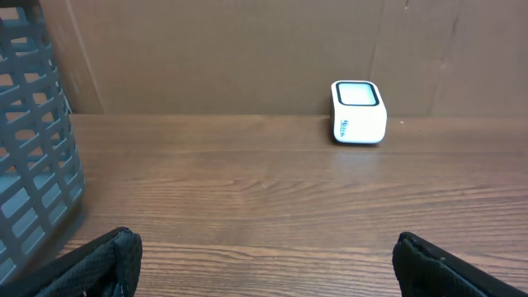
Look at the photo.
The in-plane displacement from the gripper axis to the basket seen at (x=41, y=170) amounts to 21.5 cm left and 5.8 cm down.
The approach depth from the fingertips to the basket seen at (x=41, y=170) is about 14.9 cm.
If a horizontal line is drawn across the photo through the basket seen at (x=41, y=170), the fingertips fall below it.
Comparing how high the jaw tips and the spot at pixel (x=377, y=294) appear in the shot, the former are higher.
